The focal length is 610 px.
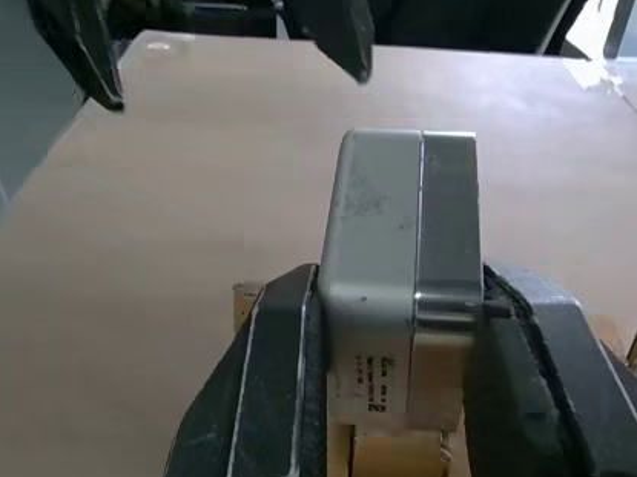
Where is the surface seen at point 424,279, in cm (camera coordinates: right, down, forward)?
(1.4, 0.6, 8.2)

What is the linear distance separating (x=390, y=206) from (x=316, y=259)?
191 millimetres

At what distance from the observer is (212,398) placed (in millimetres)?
66

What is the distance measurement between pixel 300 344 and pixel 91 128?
362 mm

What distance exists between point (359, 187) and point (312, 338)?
2.9 cm

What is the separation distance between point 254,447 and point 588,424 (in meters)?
0.03

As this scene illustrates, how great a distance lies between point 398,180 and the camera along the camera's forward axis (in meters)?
0.10

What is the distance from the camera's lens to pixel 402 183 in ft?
0.31

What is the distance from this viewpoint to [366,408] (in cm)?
9.7

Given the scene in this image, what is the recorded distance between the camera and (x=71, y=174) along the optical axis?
349mm

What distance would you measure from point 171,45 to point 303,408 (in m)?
0.52

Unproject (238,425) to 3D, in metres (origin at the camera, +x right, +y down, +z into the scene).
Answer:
(-0.008, 0.019, 0.062)

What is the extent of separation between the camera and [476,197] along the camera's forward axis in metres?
0.09

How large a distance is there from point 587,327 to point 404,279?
0.078ft

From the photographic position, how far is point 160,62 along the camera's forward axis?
19.66 inches

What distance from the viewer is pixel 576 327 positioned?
73mm

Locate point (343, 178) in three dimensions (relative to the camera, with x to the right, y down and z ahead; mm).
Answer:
(4, -10, 97)

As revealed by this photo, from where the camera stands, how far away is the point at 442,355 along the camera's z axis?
8.4 cm
